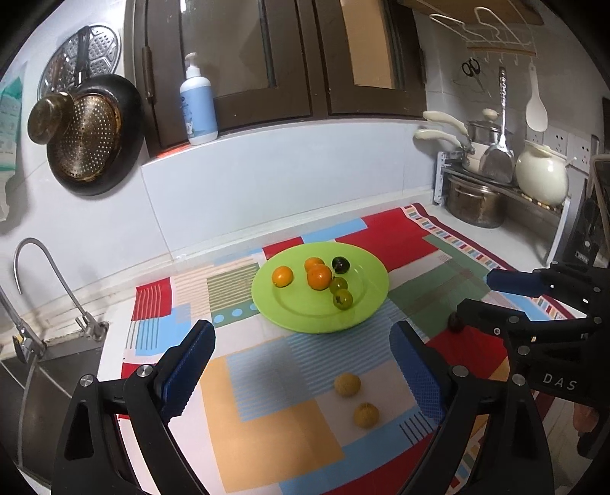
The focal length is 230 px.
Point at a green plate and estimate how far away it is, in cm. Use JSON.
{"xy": [299, 308], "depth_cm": 33.8}
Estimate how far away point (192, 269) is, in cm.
43.5
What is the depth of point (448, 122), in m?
0.42
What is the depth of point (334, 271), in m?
0.40
